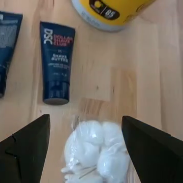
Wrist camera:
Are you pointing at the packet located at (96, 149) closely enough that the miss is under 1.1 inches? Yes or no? No.
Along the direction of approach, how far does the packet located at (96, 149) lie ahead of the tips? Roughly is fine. 0.05 metres from the fingertips.
